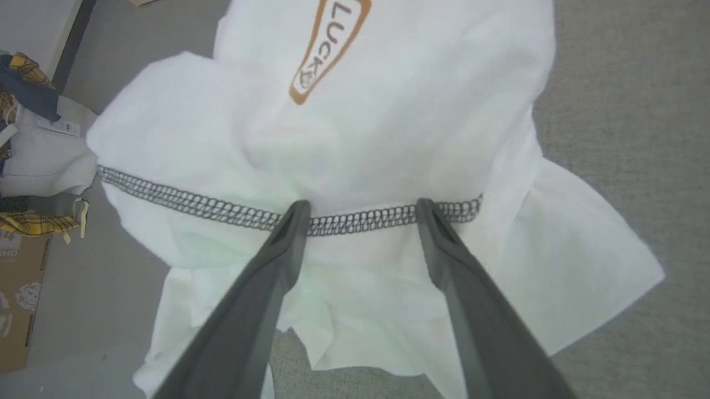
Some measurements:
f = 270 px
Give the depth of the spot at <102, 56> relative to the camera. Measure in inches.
approx. 41.0 inches

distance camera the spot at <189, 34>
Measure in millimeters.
approx. 865 millimeters

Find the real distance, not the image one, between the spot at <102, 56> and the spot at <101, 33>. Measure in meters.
approx. 0.144 meters

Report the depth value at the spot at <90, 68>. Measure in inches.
approx. 41.8 inches

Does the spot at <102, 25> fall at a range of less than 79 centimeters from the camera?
no

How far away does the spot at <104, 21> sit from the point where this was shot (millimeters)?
approx. 1093 millimeters

